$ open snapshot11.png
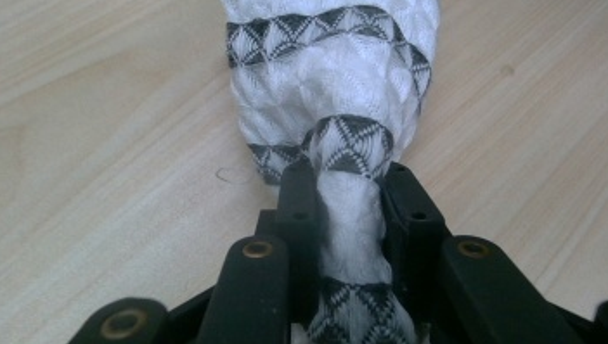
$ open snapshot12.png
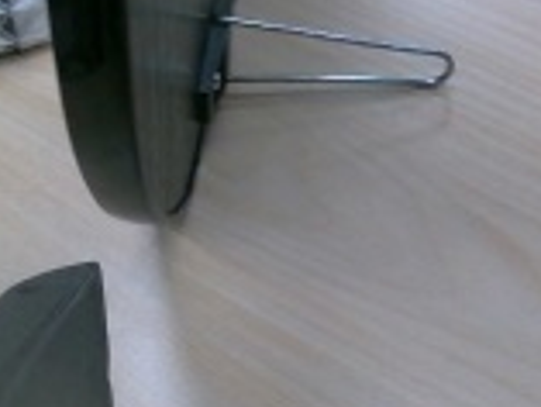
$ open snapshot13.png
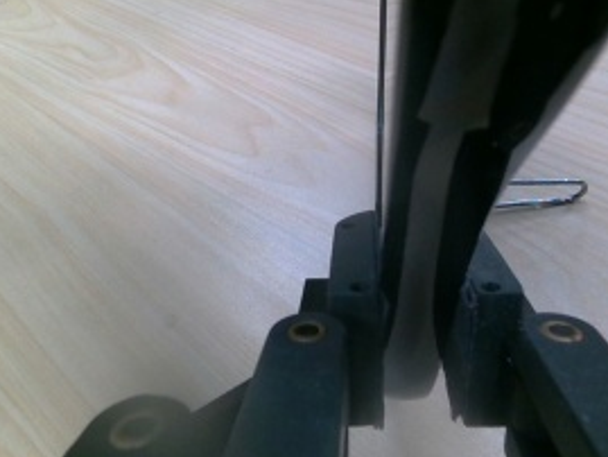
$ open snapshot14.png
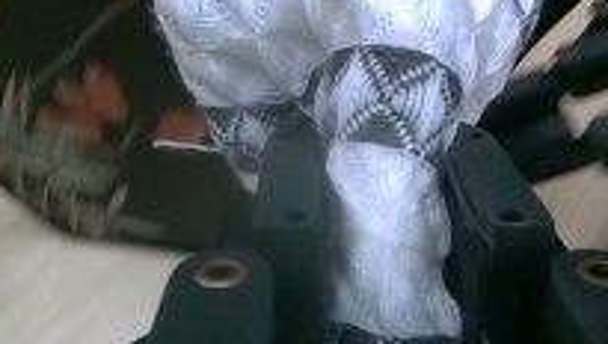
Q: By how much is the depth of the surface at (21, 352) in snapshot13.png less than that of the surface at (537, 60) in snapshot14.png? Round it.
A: 0.13m
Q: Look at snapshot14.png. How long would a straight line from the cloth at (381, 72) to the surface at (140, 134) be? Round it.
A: about 0.15m
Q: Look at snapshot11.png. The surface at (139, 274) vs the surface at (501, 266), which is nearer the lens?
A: the surface at (501, 266)
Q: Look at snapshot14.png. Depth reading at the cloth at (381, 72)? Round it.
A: about 0.08m
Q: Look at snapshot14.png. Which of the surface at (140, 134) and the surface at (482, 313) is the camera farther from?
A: the surface at (140, 134)
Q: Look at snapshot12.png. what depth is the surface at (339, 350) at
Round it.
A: about 0.18m
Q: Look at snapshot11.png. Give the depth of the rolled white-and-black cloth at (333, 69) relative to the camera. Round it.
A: about 0.09m
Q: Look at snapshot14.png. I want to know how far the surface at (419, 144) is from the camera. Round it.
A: about 0.08m
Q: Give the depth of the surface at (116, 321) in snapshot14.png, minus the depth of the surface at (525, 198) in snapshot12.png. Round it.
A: 0.05m
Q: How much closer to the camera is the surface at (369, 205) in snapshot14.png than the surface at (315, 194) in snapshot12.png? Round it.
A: 0.14m
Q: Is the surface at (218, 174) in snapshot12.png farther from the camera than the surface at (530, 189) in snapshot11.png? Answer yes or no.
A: yes
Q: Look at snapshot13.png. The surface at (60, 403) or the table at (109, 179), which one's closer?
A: the surface at (60, 403)
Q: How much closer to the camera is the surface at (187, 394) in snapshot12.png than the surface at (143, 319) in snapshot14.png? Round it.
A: 0.08m
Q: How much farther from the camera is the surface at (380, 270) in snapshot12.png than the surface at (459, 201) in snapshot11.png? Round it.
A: 0.05m
